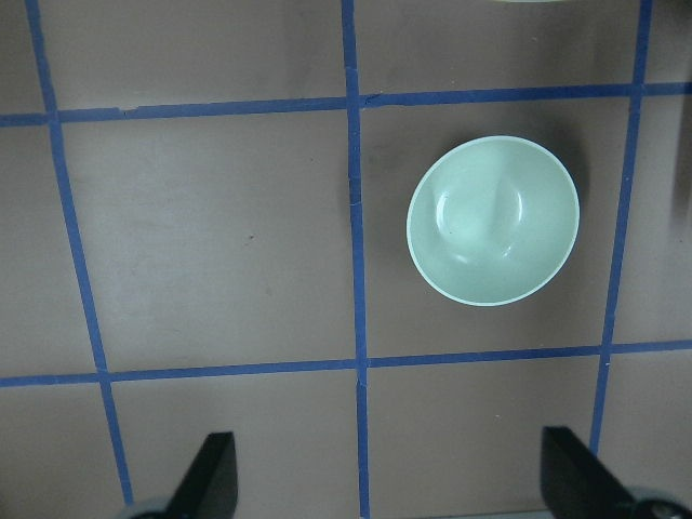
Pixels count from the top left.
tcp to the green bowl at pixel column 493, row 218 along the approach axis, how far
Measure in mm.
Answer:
285 mm
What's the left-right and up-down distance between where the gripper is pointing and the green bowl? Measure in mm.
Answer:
113 mm to the right and 62 mm up
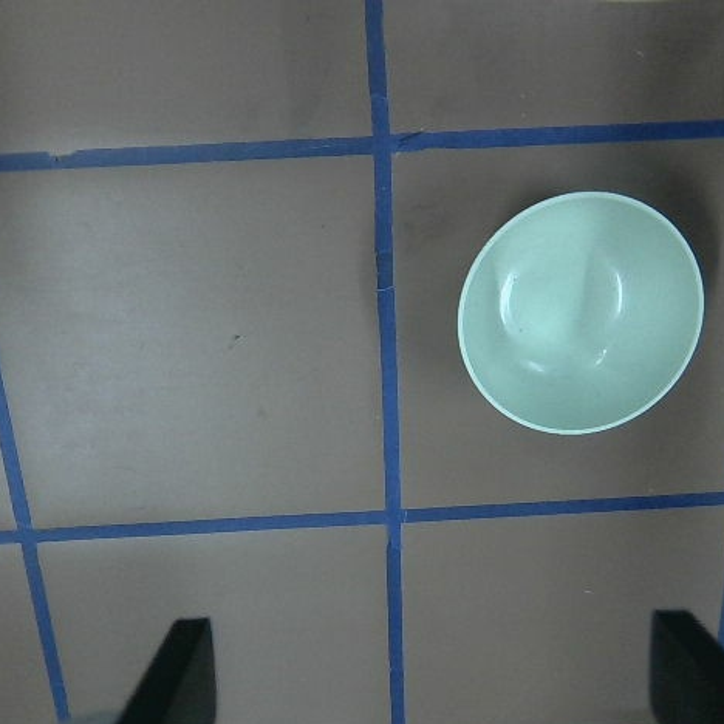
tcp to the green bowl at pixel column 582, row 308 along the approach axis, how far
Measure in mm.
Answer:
286 mm
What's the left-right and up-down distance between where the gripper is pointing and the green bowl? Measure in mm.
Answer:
113 mm to the right and 65 mm up
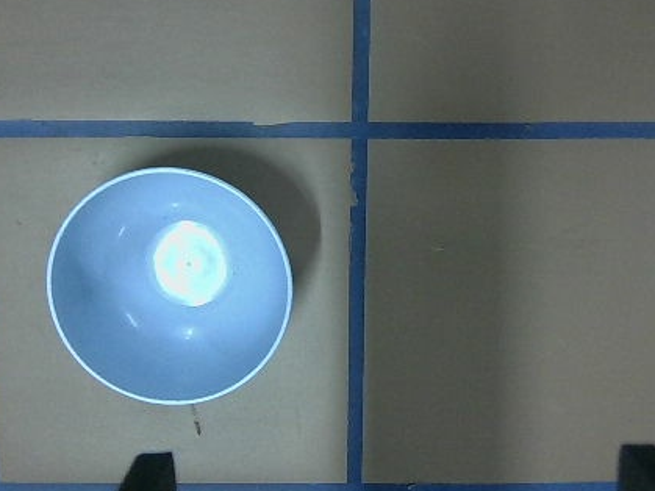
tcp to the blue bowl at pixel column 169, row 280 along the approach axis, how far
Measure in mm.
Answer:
290 mm
